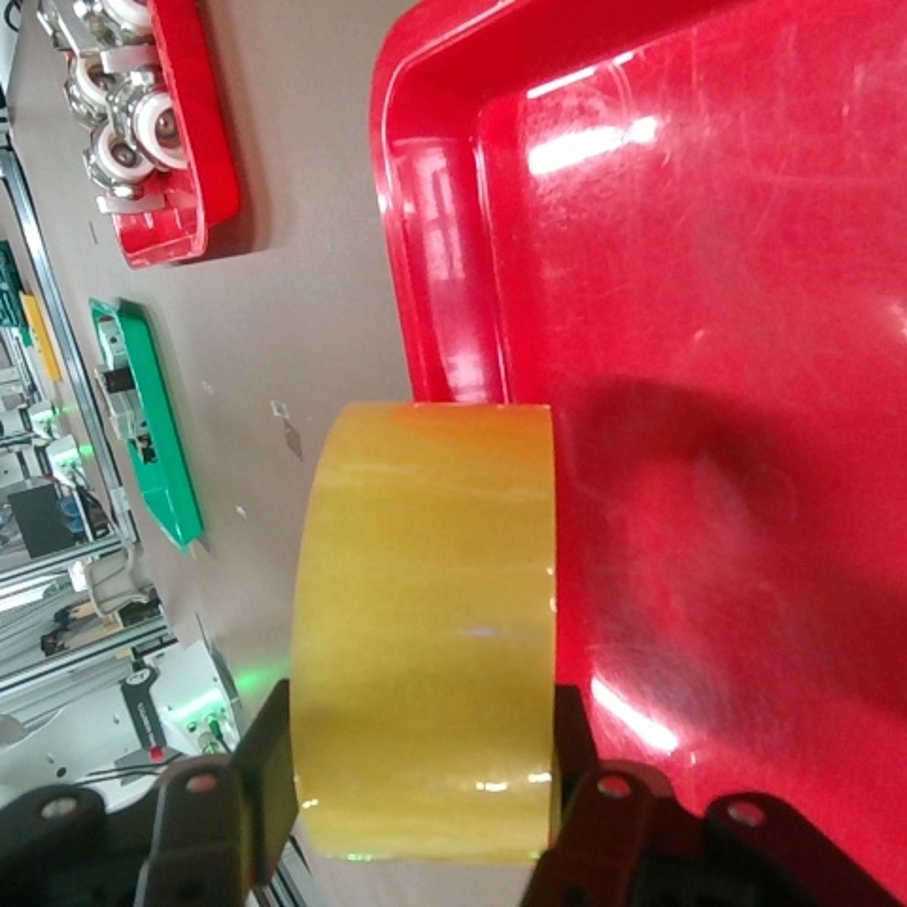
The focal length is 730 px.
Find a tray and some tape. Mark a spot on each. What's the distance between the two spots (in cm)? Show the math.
Tray: pixel (779, 378), depth ≈ 17.7 cm
Tape: pixel (424, 605), depth ≈ 12.7 cm
Offset in the image plane ≈ 9.4 cm
Depth offset = 17.7 - 12.7 = 5.0 cm
Straight-line distance = √(offset in the image plane² + depth offset²) = √(9.4² + 5.0²) = 10.6 cm
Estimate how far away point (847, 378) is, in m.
0.163
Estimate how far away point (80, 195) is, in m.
1.015
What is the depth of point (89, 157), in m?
0.583
